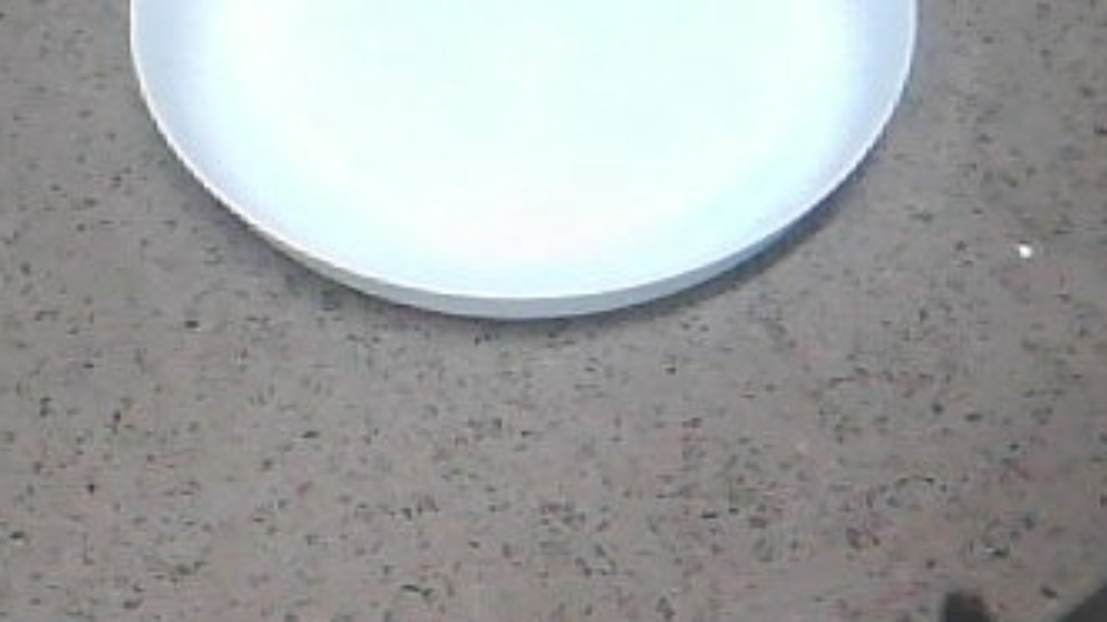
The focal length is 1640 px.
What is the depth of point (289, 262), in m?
0.366
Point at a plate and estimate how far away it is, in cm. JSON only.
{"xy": [516, 28], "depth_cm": 40.1}
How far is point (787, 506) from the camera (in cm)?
33.1
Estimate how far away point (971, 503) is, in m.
0.331
